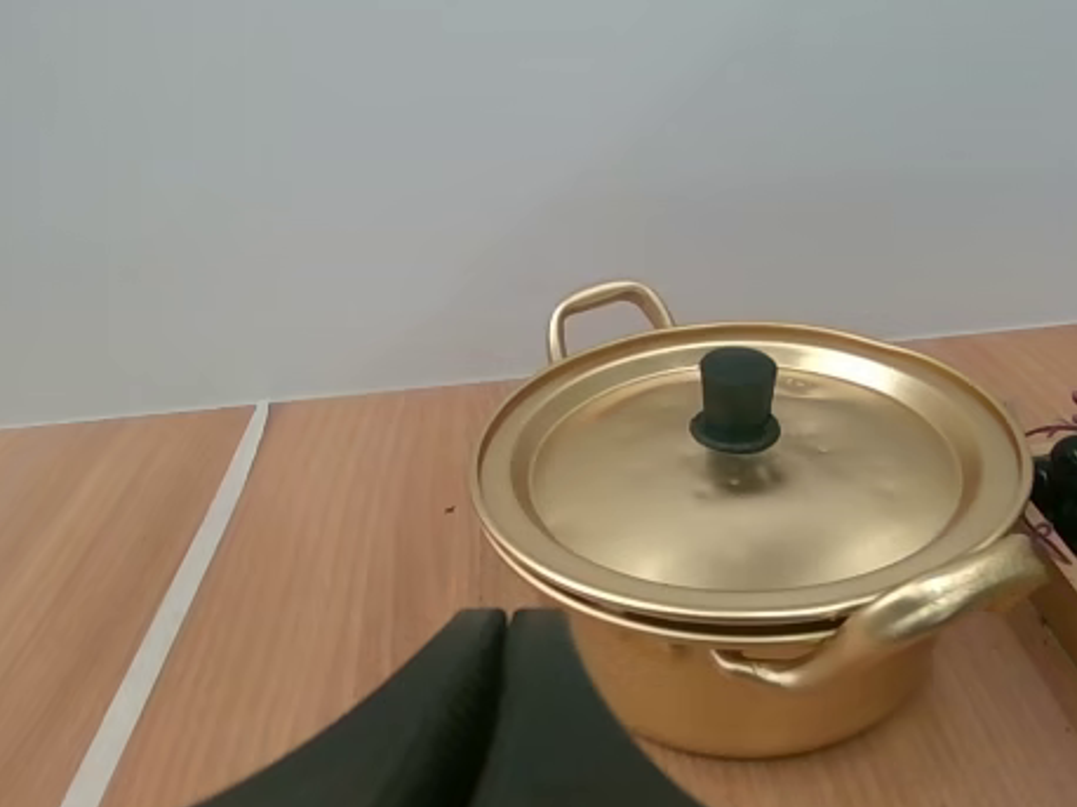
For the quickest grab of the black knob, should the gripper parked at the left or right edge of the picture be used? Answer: Right.
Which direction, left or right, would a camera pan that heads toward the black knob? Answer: Right.
